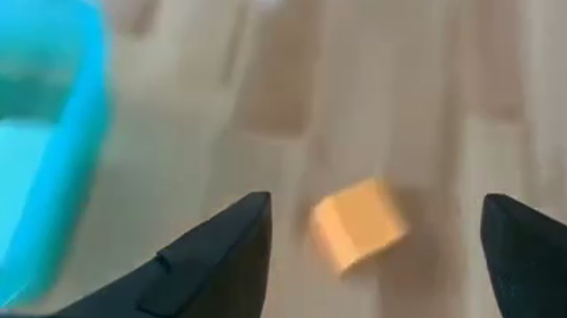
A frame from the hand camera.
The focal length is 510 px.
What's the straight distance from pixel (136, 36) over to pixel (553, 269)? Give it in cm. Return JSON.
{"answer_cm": 25.9}
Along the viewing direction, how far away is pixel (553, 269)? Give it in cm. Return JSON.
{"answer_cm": 7.7}
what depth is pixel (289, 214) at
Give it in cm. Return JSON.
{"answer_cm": 25.8}
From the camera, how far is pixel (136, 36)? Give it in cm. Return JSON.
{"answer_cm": 28.8}
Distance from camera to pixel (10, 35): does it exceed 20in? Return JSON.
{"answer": false}
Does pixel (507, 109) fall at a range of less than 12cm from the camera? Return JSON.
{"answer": false}
